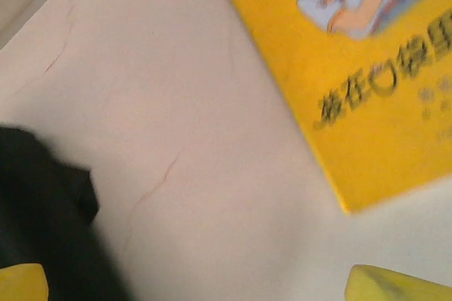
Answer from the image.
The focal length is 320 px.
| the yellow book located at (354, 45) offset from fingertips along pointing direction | 11.7 cm. |
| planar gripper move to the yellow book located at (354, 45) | Right 8.7 cm and up 5.5 cm. |
